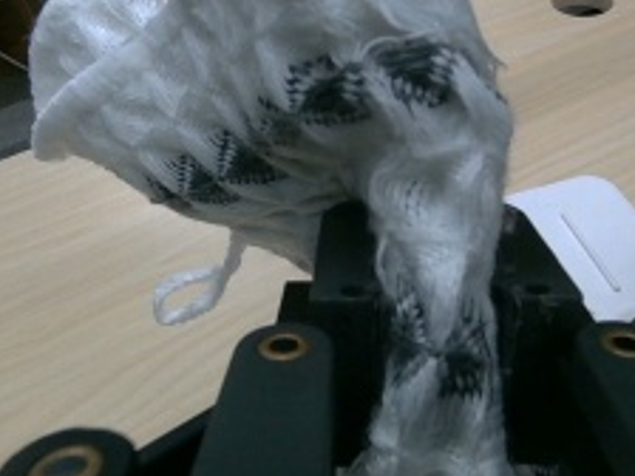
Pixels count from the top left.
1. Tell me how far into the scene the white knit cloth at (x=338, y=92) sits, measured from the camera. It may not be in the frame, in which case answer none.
3.2 inches
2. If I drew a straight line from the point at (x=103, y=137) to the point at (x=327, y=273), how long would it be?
1.8 inches
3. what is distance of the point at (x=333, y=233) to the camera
3.6 inches
